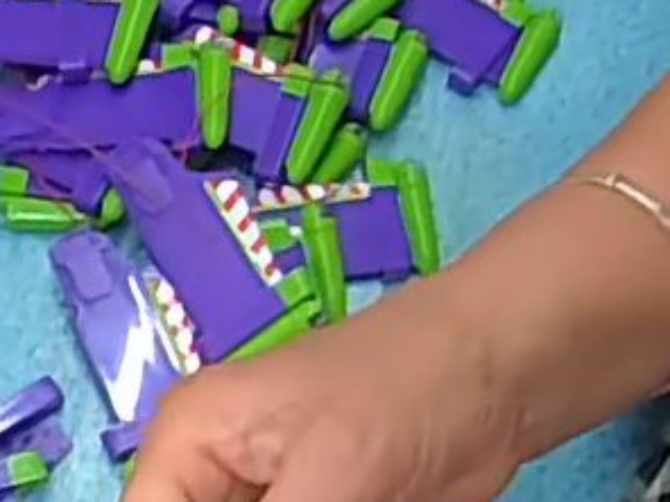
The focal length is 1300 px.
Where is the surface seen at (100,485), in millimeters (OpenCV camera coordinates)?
(-79, 79, 431)

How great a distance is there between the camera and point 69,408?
442mm

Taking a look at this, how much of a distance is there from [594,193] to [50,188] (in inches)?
7.85

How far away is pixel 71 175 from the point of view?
461mm

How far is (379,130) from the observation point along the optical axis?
49.8 cm

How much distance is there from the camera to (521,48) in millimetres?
517

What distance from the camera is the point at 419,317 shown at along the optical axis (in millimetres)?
319

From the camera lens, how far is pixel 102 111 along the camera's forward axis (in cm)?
46.3

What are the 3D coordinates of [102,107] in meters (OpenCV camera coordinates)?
(-0.083, -0.052, 0.464)

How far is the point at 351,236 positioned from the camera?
0.474 meters

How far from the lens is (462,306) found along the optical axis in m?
0.323

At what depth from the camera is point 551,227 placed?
35.3 cm

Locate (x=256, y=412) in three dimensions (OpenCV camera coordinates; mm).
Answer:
(-18, 38, 303)
